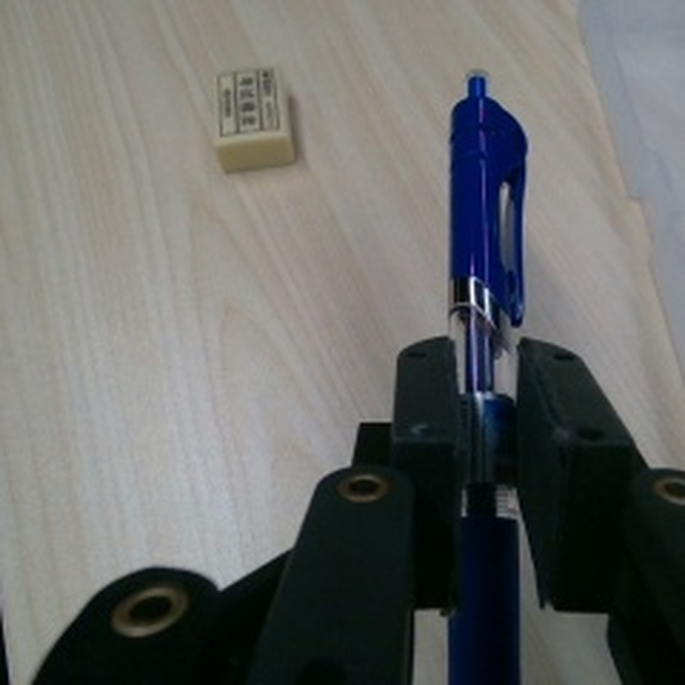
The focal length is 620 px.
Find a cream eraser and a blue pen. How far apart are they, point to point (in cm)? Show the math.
Cream eraser: at (252, 135), depth ≈ 18.4 cm
Blue pen: at (486, 169), depth ≈ 10.2 cm
Difference in the image plane ≈ 6.9 cm
Depth difference = 18.4 - 10.2 = 8.2 cm
Total distance = sqrt(difference in the image plane^2 + depth difference^2) = sqrt(6.9^2 + 8.2^2) = 10.7 cm
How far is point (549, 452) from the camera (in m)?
0.074
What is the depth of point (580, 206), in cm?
18.7
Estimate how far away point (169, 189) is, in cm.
19.1
